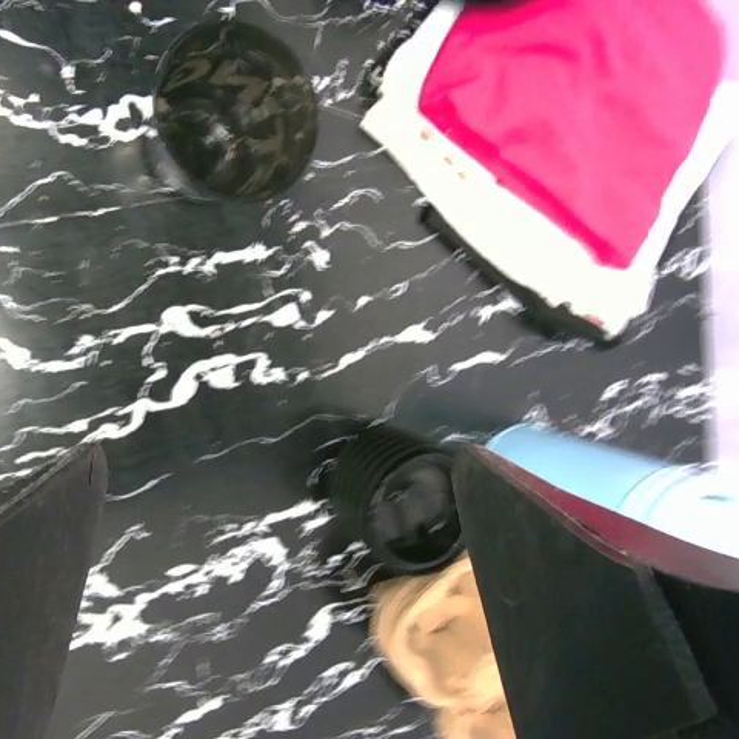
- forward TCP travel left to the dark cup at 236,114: 29.7 cm.
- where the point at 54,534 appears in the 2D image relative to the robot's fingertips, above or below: Below.
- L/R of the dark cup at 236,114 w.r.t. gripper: Left.
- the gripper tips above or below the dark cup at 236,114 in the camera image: Below.
